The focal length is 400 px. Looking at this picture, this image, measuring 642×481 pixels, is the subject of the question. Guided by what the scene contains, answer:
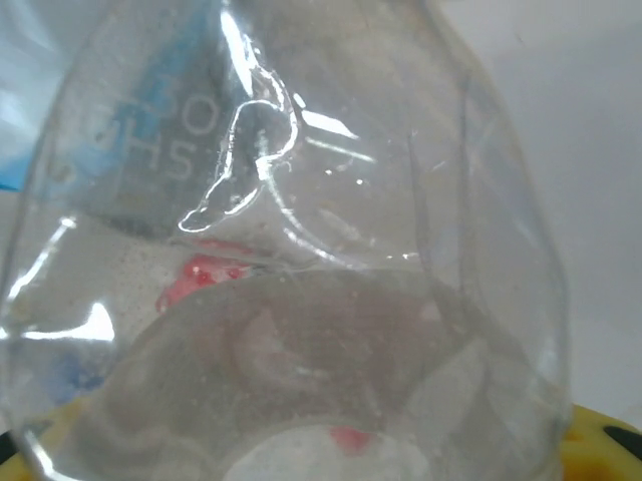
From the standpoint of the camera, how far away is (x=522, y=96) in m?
0.336

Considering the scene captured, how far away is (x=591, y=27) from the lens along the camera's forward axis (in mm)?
341

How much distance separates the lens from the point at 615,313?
0.246 metres

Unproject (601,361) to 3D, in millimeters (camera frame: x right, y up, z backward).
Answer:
(173, -74, -239)

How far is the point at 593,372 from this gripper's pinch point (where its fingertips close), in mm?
224

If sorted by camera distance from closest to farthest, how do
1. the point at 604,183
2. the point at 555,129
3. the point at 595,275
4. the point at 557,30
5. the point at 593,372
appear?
the point at 593,372 < the point at 595,275 < the point at 604,183 < the point at 555,129 < the point at 557,30

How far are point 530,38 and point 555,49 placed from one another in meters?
0.027

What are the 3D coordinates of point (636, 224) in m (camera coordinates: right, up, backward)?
(0.214, 0.011, -0.263)

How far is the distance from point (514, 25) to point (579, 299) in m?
0.270

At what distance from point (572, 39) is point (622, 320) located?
0.249 meters

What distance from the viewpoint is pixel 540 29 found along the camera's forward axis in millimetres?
359

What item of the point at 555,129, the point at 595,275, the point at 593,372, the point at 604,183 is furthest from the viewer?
the point at 555,129

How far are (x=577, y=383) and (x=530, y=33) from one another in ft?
1.010

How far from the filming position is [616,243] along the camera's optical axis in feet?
0.862

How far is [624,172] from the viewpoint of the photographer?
0.280 meters

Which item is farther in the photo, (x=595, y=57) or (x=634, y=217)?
(x=595, y=57)

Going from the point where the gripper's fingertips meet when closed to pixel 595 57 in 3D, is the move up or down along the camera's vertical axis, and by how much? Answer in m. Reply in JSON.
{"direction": "up", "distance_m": 0.188}

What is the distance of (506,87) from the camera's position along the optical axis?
0.345m

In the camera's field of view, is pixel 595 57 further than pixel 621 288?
Yes

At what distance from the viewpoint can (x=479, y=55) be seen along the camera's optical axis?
37.1 cm

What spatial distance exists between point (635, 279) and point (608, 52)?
0.200 meters

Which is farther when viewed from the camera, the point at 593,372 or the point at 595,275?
the point at 595,275

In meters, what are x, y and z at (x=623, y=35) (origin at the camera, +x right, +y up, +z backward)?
(0.254, 0.171, -0.327)

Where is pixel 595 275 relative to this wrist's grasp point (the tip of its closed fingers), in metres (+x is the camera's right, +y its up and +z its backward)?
(0.182, 0.011, -0.166)

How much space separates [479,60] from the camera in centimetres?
36.8

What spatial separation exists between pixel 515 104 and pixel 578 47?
7.5cm
